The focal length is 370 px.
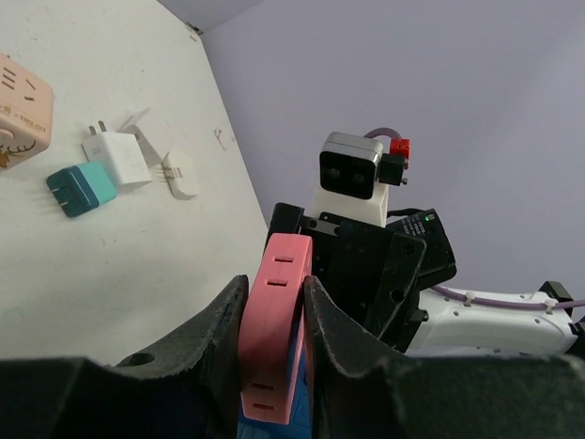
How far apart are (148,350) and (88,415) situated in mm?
46

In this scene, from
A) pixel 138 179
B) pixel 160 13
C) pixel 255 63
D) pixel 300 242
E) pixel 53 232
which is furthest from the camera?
pixel 255 63

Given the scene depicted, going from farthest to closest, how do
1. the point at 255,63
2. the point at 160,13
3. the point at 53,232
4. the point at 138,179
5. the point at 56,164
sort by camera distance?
the point at 255,63, the point at 160,13, the point at 138,179, the point at 56,164, the point at 53,232

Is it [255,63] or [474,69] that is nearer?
[474,69]

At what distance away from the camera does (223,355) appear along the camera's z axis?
3.44 inches

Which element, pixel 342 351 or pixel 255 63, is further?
pixel 255 63

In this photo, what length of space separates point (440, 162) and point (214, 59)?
57.3 centimetres

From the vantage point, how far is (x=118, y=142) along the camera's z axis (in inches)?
14.81

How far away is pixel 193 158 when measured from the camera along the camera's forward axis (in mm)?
587

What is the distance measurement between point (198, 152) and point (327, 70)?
0.374 m

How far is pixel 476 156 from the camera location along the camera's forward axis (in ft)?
2.413

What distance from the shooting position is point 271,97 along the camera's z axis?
33.10 inches

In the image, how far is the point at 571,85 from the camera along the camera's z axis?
26.85 inches

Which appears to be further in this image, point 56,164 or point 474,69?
point 474,69

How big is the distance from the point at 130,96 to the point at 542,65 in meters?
0.740

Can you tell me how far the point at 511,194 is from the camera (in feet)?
2.370

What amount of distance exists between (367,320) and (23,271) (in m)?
0.252

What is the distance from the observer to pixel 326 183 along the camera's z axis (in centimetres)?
27.9

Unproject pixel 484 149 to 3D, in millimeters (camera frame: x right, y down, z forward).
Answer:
(387, -141, 731)

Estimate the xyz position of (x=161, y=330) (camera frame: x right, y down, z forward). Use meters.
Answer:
(-0.138, 0.117, 0.386)

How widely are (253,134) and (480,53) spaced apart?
0.506 metres

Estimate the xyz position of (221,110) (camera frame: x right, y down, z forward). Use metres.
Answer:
(-0.152, -0.232, 0.782)

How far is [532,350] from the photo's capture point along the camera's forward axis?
0.399m
